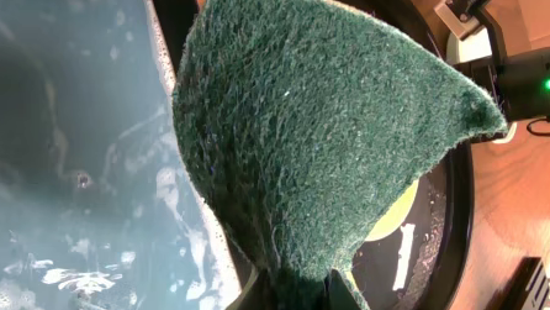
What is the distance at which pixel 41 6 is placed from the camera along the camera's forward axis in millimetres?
204

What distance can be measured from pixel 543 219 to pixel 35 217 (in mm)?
789

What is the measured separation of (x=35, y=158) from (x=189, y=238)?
3.48 inches

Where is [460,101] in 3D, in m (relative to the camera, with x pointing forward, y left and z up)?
(0.091, -0.043, 0.012)

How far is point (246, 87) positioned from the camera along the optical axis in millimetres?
88

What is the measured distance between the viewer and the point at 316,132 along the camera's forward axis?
87 mm

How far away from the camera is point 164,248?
22.5 cm

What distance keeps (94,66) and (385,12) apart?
12.25 inches

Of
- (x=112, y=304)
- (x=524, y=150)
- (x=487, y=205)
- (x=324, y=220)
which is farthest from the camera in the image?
(x=524, y=150)

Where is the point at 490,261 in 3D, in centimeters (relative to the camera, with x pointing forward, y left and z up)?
(52.1, -28.9, -14.2)

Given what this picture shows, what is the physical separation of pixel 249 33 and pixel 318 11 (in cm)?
1.6

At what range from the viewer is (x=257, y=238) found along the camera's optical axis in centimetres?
9.0

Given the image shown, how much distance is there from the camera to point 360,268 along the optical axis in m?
0.334

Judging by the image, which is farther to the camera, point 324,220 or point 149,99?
point 149,99

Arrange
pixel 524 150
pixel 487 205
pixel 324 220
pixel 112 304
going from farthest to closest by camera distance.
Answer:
pixel 524 150 → pixel 487 205 → pixel 112 304 → pixel 324 220

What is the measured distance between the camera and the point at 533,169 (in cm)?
70.2

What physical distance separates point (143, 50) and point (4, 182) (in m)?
0.100

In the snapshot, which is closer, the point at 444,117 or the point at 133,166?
the point at 444,117

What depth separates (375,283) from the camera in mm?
345

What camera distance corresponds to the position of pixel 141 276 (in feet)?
0.708

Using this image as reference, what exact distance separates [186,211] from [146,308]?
5.5cm

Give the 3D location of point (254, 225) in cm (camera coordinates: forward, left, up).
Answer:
(9.0, 0.4, -1.6)

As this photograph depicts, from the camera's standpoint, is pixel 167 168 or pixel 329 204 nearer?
pixel 329 204
